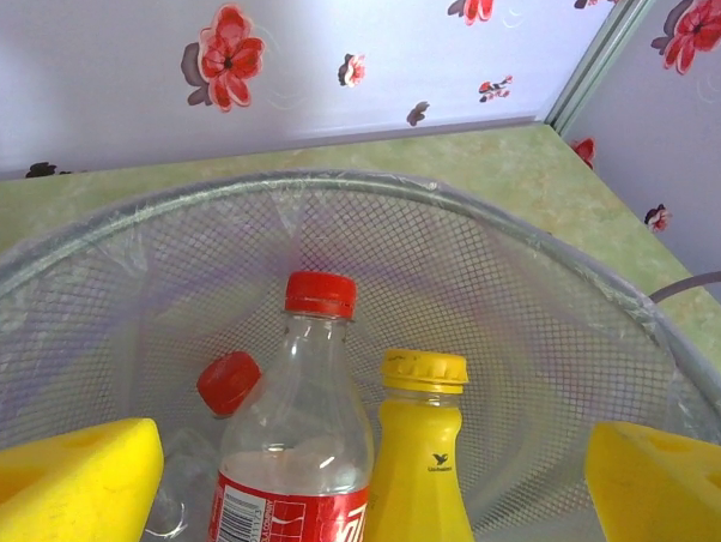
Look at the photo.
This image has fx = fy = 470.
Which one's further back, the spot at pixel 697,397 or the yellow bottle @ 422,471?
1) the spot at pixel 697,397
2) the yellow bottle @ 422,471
2
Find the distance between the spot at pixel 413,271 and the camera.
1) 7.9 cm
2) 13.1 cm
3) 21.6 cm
3
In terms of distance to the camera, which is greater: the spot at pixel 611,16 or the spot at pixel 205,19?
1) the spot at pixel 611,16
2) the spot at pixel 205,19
1
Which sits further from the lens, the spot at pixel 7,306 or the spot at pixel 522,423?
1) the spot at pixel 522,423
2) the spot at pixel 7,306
1
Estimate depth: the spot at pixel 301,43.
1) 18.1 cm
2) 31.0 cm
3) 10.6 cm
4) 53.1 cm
4
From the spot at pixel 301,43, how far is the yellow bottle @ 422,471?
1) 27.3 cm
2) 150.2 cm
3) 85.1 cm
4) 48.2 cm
4
